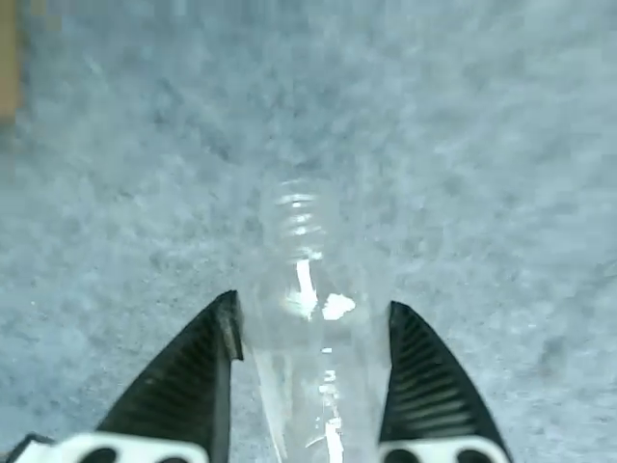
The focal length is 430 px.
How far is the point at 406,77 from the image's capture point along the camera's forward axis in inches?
5.28

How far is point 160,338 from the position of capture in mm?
191

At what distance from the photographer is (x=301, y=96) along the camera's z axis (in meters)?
0.139

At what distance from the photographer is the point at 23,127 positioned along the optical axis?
150 millimetres

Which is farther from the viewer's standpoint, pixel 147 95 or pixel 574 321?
pixel 574 321

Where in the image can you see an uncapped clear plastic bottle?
(301, 251)

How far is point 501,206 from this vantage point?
0.153 meters

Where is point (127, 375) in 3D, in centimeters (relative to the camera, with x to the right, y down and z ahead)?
(-8.8, 6.6, 20.1)

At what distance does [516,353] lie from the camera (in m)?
0.183

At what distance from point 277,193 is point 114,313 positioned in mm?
92

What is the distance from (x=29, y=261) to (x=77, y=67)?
84mm

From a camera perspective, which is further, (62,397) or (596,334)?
(62,397)

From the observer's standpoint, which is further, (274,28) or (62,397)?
(62,397)

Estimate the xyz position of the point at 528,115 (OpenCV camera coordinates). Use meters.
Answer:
(0.066, -0.037, 0.137)

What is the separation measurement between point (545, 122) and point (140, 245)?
5.90 inches

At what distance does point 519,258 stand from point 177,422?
0.132m

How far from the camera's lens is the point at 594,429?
201 mm

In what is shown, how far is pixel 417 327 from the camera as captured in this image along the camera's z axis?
4.43 inches

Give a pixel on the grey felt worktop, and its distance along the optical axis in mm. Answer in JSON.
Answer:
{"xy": [501, 145], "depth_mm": 143}
